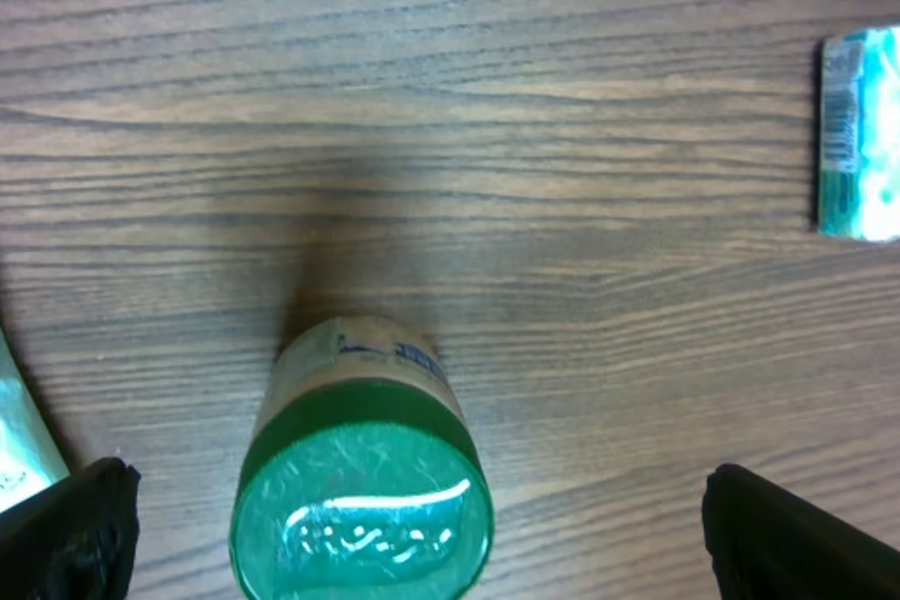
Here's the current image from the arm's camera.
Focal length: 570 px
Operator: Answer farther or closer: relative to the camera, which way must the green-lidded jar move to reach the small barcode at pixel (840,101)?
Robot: Farther.
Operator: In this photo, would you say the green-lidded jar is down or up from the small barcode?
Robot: Down.
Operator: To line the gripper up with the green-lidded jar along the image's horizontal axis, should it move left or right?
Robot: Left.
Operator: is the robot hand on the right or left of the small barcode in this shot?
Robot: Left.
